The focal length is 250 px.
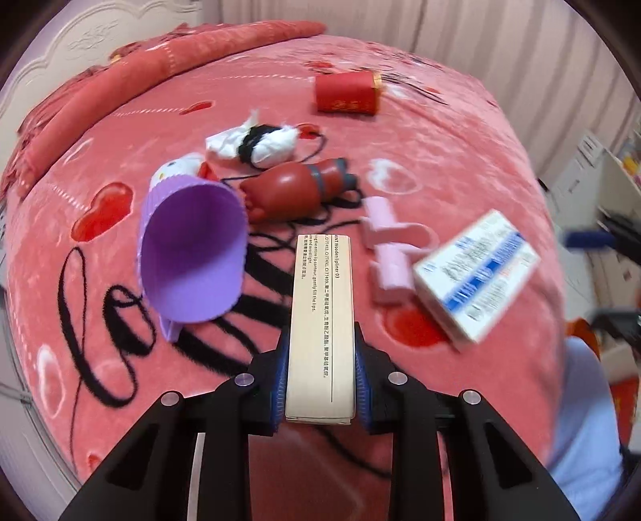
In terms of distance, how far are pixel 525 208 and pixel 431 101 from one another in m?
0.294

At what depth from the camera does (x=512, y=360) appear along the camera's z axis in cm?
12.2

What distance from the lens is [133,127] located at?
0.900 feet

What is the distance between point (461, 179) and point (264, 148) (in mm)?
195

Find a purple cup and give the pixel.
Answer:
(192,256)

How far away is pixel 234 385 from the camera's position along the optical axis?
0.245 ft

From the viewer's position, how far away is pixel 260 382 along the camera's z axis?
0.258ft

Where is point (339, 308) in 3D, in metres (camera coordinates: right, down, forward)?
(0.009, 0.014, 0.106)

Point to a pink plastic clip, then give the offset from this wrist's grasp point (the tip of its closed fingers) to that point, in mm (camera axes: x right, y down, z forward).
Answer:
(390, 249), offset (42, -50, 8)

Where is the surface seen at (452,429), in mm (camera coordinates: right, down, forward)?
(44, 50, 60)

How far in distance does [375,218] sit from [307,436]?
13.1cm

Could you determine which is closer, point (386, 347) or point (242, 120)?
point (386, 347)

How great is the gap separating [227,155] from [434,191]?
18.6cm

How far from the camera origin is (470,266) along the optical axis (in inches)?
5.22

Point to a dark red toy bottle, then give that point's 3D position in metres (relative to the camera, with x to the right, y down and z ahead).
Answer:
[296, 190], at (-0.014, -0.055, 0.154)

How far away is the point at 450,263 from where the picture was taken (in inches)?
5.25

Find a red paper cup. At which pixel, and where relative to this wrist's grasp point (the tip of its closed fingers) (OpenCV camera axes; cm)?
[346,92], offset (3.4, -25.3, 10.3)

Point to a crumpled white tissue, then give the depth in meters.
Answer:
[260, 148], 0.171 meters

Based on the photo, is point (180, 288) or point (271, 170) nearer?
point (180, 288)

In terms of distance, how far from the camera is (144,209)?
0.344 ft

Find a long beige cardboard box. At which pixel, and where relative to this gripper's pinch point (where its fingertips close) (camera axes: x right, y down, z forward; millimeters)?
(321,316), offset (2, -17, -26)

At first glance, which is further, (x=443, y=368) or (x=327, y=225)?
(x=327, y=225)

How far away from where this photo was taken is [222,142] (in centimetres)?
18.8
